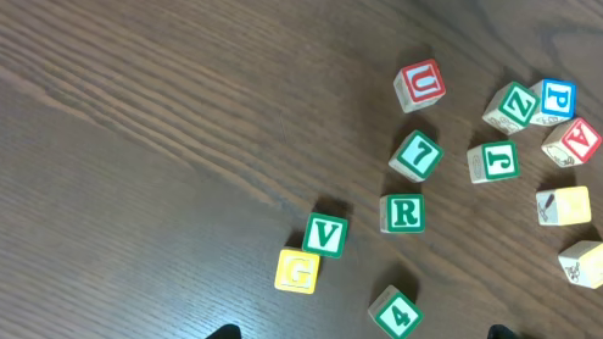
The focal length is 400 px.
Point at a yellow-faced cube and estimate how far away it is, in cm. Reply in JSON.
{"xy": [296, 272], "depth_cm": 30.0}
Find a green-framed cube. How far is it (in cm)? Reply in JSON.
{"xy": [328, 227], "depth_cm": 30.5}
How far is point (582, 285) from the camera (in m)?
0.344
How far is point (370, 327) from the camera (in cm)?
33.7
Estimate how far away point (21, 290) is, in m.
0.303
